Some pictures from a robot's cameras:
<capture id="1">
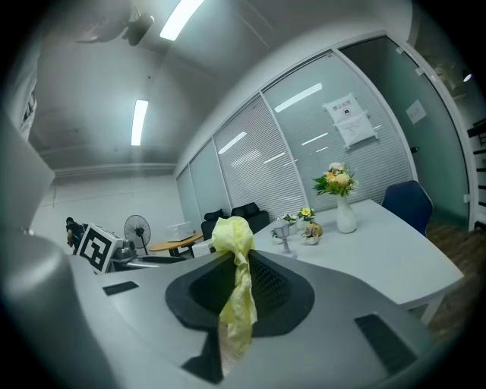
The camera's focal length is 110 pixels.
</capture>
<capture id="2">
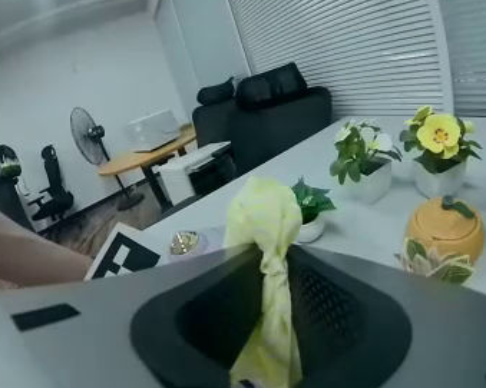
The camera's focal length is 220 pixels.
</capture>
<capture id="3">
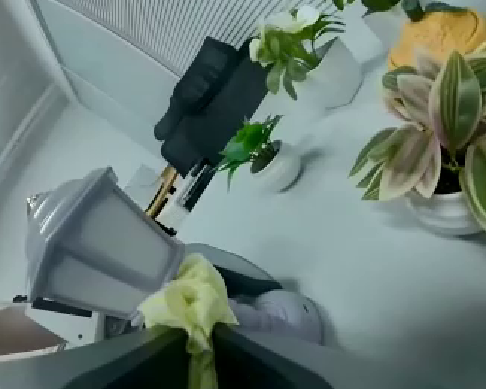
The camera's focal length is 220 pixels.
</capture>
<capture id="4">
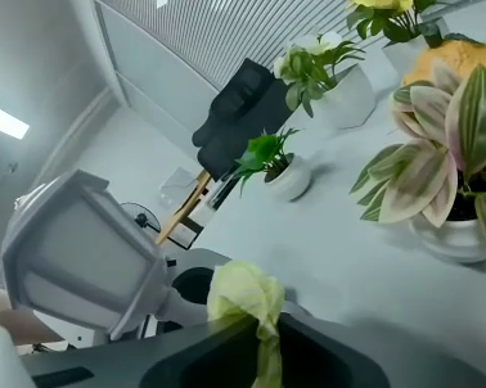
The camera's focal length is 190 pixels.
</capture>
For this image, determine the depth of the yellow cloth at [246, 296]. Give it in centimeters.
about 10 centimeters
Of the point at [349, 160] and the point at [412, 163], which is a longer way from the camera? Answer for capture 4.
the point at [349, 160]
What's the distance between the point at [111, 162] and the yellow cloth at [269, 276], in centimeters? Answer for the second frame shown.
about 217 centimeters
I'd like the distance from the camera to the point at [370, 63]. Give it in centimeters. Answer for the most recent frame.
about 38 centimeters
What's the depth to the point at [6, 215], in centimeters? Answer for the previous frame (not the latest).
about 219 centimeters
